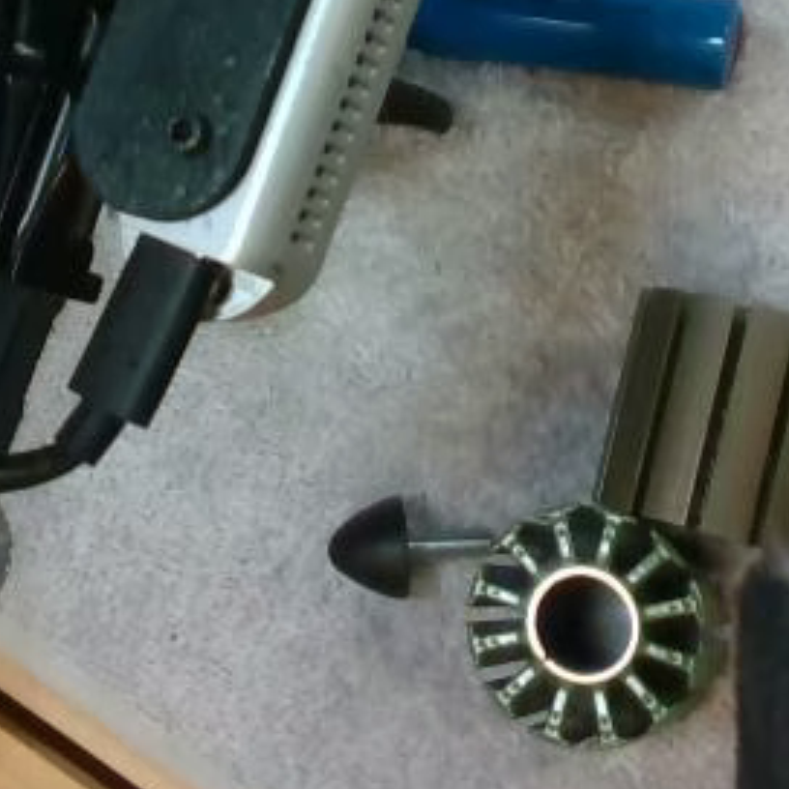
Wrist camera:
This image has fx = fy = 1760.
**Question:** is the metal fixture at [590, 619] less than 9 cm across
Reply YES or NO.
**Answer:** YES

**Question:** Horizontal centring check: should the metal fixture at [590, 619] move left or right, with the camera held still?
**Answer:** left

